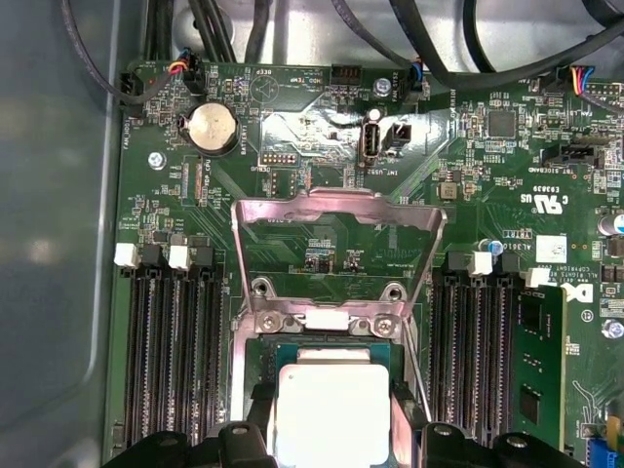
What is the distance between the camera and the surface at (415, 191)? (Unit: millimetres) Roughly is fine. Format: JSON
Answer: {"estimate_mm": 164}
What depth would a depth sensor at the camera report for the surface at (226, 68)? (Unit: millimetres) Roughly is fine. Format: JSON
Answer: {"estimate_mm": 166}
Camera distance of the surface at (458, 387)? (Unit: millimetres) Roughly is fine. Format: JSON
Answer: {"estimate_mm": 157}
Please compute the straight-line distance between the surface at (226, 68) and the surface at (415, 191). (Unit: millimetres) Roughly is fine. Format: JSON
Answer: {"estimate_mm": 97}
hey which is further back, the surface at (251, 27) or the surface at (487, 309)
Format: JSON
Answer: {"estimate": "surface at (251, 27)"}
